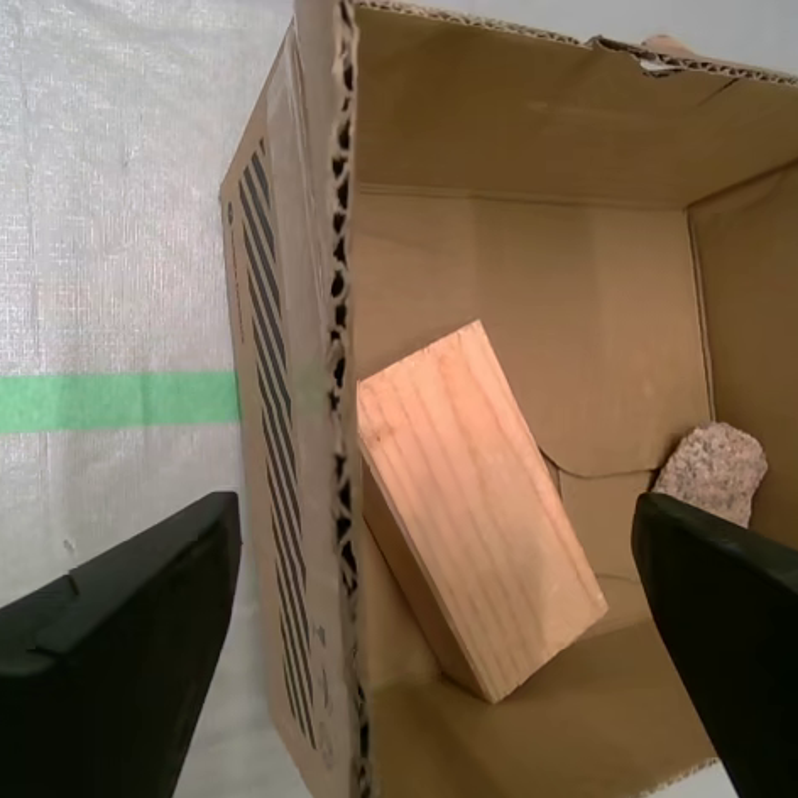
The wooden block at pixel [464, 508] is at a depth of 8.4 inches.
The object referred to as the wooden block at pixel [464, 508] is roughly 4.5 inches long.
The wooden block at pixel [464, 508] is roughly 2.4 inches across.
